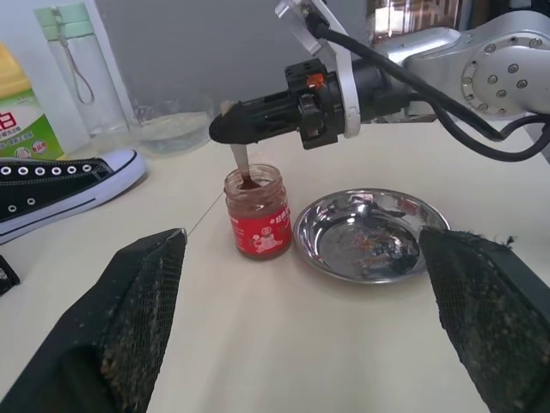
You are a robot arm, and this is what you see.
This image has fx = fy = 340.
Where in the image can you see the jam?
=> (258, 212)
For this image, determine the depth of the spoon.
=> about 30.3 cm
